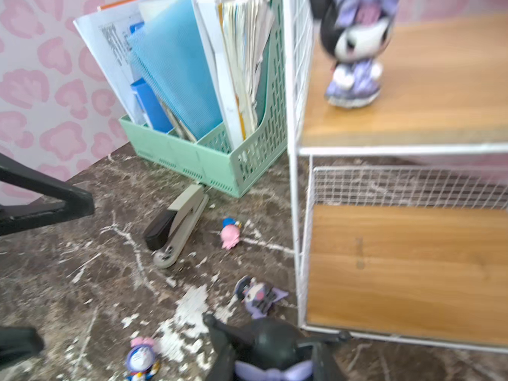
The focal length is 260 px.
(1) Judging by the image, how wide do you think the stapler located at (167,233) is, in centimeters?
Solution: 6.2 cm
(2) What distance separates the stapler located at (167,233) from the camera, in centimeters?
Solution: 38.7 cm
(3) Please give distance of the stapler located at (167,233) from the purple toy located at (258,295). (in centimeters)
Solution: 17.1 cm
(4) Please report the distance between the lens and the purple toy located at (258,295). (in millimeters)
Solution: 319 mm
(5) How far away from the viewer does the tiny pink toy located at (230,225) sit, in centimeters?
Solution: 40.9 cm
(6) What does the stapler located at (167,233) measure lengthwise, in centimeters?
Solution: 13.8 cm
